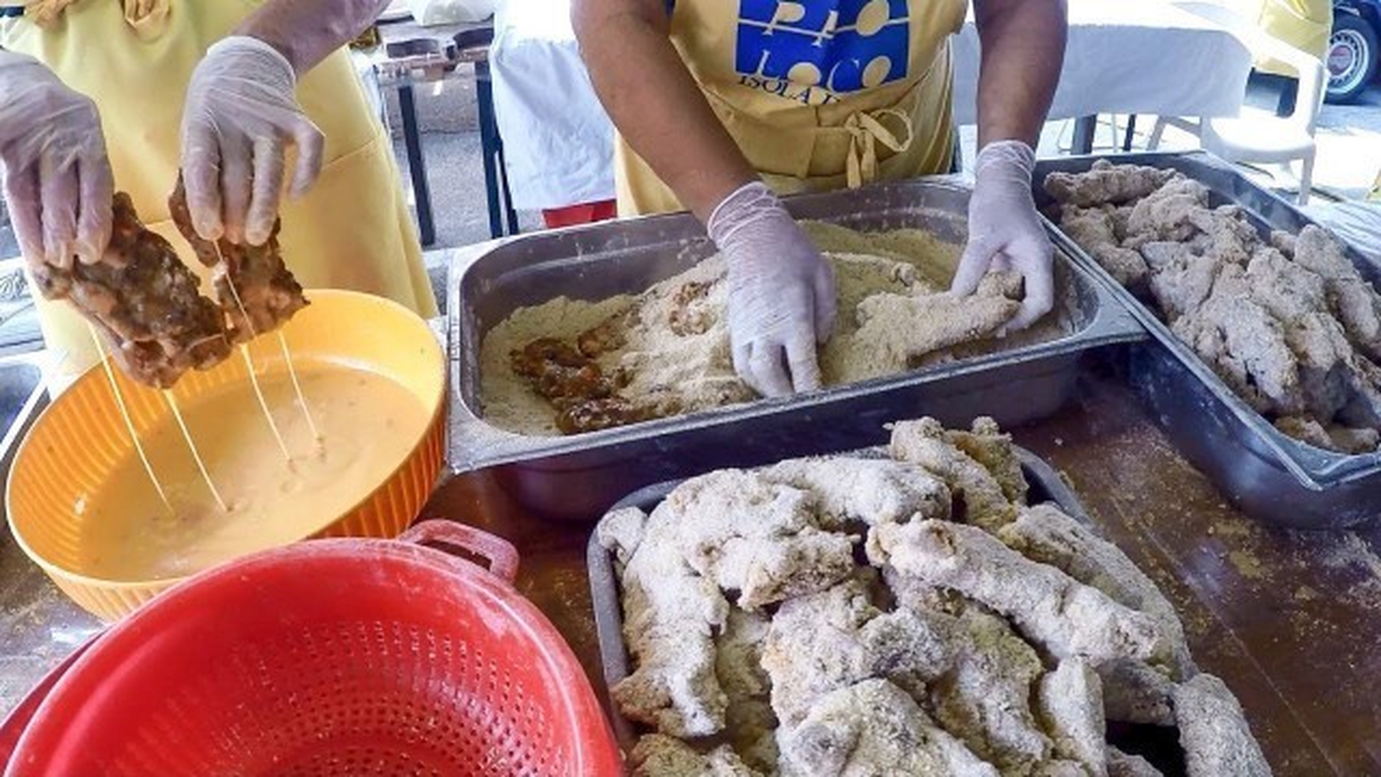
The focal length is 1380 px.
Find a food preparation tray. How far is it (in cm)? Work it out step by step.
Pixel: (747, 424)
Endpoints: (456, 378), (1142, 333)
Apparent span = sqrt((1142 - 456)^2 + (378 - 333)^2) = 687 px
Real span: about 50.2 cm
Depth = focal length * real span / apparent span = 1380 * 50.2 / 687 = 100.8 cm
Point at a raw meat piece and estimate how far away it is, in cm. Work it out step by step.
Pixel: (1019, 592)
Endpoints: (870, 529), (1168, 657)
Apparent span = sqrt((1168 - 870)^2 + (657 - 529)^2) = 324 px
Real span: about 18.4 cm
Depth = focal length * real span / apparent span = 1380 * 18.4 / 324 = 78.4 cm
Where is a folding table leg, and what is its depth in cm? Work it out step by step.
Pixel: (417, 165)
Endpoints: (404, 85), (430, 244)
Apparent span = sqrt((430 - 404)^2 + (244 - 85)^2) = 161 px
Real span: about 31.7 cm
Depth = focal length * real span / apparent span = 1380 * 31.7 / 161 = 271.7 cm
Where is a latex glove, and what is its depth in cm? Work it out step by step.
Pixel: (773, 292)
Endpoints: (751, 184), (792, 389)
Apparent span = sqrt((792 - 751)^2 + (389 - 184)^2) = 209 px
Real span: about 16.3 cm
Depth = focal length * real span / apparent span = 1380 * 16.3 / 209 = 107.6 cm
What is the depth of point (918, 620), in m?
0.769
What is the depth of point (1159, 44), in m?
2.351
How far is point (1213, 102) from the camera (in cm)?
242.8
